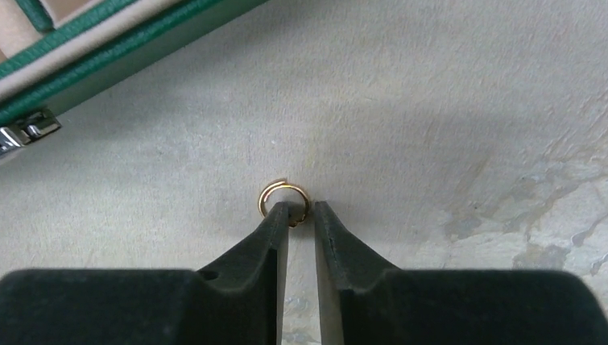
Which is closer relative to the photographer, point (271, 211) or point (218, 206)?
point (271, 211)

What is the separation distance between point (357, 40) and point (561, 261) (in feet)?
0.461

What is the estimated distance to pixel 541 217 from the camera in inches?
6.01

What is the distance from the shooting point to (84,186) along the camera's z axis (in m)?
0.150

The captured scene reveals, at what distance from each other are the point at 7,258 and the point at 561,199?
25.5cm

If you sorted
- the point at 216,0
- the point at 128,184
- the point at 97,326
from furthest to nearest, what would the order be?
the point at 128,184, the point at 216,0, the point at 97,326

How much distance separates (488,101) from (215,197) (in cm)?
11.6

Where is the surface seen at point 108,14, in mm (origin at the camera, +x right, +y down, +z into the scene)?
(-37, -30, 66)

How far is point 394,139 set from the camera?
0.456 ft

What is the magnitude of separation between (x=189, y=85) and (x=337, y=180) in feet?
0.227

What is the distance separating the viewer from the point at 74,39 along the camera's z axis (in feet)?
0.219

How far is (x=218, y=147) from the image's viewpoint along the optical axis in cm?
14.2

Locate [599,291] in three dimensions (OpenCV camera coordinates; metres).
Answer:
(0.145, 0.058, 0.169)

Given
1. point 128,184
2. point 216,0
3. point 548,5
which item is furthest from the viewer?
point 128,184

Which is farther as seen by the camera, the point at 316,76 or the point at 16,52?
the point at 316,76

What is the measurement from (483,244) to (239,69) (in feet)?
0.430

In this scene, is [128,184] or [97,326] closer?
[97,326]

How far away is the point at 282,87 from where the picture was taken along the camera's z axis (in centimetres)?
13.1

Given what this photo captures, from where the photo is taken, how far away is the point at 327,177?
5.76 inches

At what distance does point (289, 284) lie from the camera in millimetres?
170

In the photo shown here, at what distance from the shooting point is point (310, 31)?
0.123 meters

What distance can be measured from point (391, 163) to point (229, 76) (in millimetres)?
72

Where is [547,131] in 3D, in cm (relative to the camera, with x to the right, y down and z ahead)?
(9.6, -1.6, 13.7)
